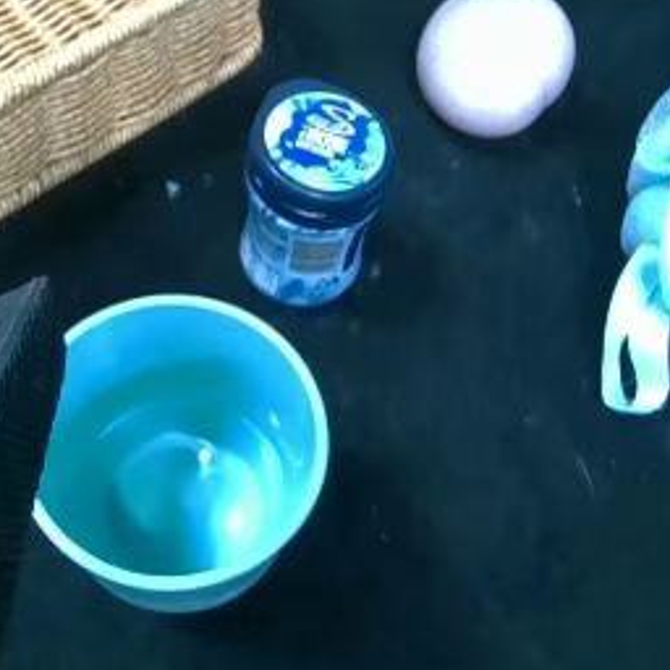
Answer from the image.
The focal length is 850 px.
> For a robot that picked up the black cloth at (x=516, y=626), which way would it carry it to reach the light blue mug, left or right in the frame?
left
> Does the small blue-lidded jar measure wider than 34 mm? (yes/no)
yes
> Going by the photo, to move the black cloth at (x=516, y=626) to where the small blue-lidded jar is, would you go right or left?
left
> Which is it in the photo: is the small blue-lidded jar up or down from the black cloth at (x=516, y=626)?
up
